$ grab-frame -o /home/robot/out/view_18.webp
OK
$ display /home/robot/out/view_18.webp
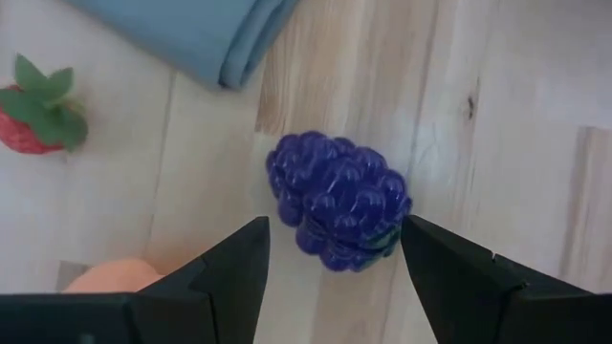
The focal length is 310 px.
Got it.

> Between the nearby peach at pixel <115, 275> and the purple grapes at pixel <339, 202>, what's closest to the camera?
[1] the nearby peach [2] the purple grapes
[2] the purple grapes
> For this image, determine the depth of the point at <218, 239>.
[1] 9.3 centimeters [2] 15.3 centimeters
[2] 15.3 centimeters
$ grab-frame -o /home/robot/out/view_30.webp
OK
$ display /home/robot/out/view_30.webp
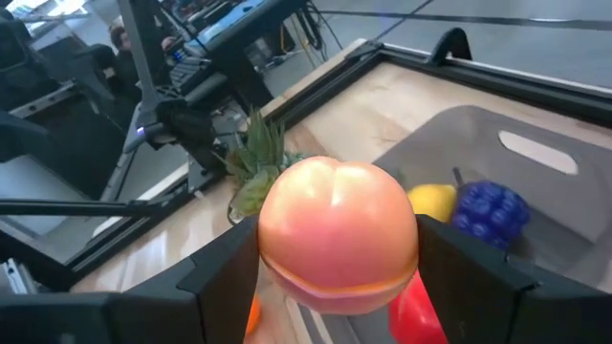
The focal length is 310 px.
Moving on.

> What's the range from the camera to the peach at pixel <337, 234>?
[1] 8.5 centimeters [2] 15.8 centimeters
[1] 8.5 centimeters
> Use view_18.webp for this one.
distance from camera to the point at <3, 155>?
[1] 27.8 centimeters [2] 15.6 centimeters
[2] 15.6 centimeters
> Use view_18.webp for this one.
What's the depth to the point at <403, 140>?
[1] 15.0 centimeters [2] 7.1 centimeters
[1] 15.0 centimeters
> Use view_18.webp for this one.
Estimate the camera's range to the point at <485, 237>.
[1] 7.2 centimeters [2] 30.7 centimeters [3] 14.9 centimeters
[3] 14.9 centimeters
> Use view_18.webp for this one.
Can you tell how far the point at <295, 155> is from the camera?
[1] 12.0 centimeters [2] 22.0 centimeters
[1] 12.0 centimeters
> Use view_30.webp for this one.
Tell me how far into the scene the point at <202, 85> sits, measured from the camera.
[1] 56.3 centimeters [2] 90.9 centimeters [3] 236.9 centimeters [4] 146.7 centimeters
[2] 90.9 centimeters
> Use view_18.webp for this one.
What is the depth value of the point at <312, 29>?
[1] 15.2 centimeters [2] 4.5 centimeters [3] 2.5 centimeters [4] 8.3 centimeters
[1] 15.2 centimeters
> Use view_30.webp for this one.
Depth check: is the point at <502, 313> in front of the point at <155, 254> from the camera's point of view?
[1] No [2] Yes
[2] Yes
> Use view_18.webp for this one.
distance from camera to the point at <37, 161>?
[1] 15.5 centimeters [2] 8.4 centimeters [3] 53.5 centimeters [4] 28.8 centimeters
[1] 15.5 centimeters
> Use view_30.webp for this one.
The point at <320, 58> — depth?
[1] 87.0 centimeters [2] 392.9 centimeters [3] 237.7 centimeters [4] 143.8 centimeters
[4] 143.8 centimeters
